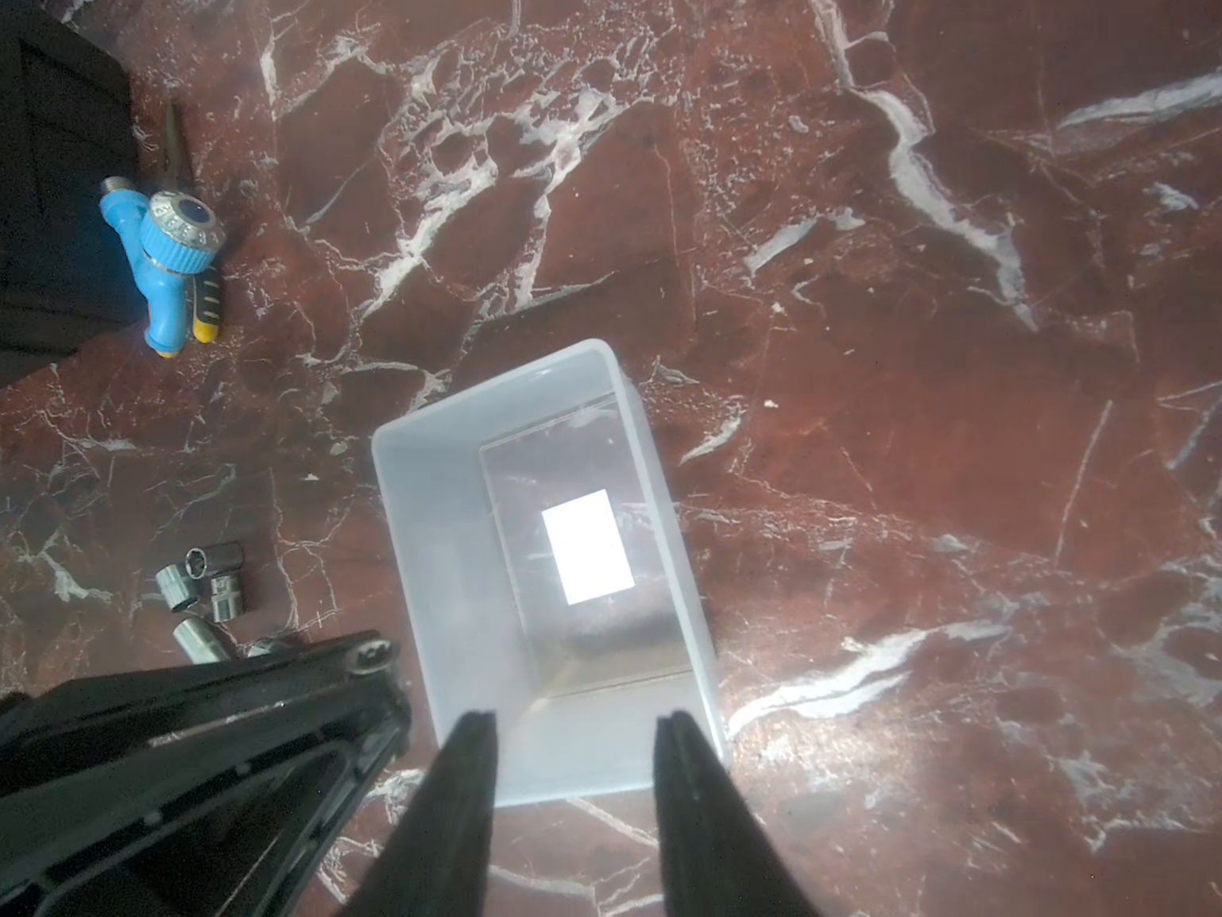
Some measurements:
| depth to the translucent storage box | 11 inches |
